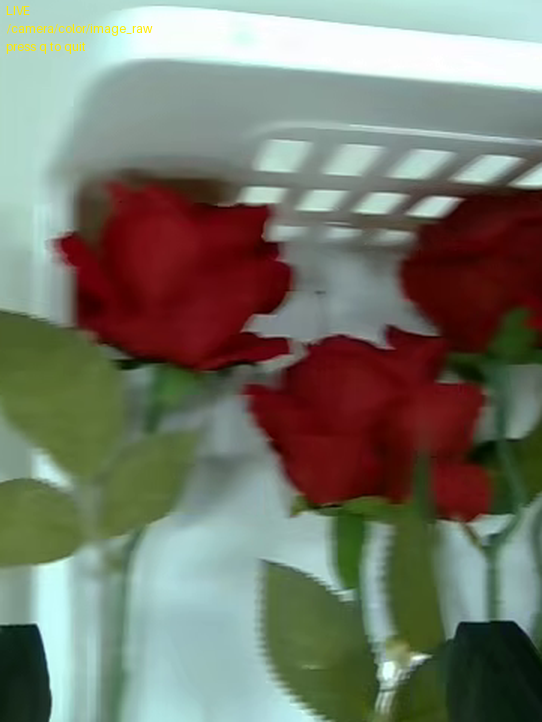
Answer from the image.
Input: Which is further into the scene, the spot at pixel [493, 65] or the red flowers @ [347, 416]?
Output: red flowers @ [347, 416]
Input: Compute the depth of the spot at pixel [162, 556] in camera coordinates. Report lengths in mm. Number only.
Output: 258
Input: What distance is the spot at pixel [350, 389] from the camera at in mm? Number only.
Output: 211
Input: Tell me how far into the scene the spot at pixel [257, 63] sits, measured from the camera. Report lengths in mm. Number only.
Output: 157
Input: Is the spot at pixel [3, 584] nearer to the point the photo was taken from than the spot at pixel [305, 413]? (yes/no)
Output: No
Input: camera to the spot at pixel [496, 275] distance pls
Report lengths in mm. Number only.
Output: 219
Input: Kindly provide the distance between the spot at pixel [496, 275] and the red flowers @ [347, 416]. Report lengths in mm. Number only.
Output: 75
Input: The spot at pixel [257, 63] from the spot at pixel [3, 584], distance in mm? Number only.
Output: 228
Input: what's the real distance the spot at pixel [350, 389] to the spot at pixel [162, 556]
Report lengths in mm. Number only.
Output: 117
